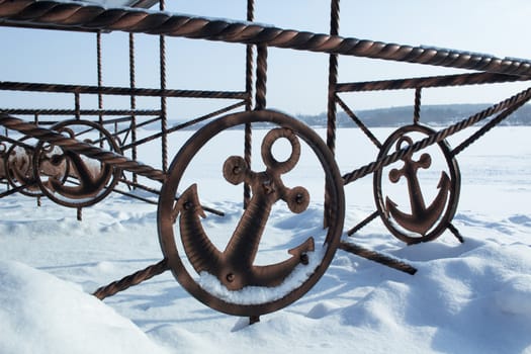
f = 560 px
With the gripper opened to 0.01 meters, will the vertical metal post at pixel (134, 100) fit between the fingers?
A) No
B) Yes
A
How wide is the large anchor sculpture at pixel (251, 222) from the gripper's point of view?
A) 0.46 meters
B) 0.27 meters
A
Does the diagonal metal brace at pixel (377, 257) fit in 0.063 meters of space side to side?
A) No
B) Yes
B
Quick check: how far is the diagonal metal brace at pixel (377, 257) from the large anchor sculpture at pixel (251, 222)?
A) 0.39 meters
B) 0.61 meters
B
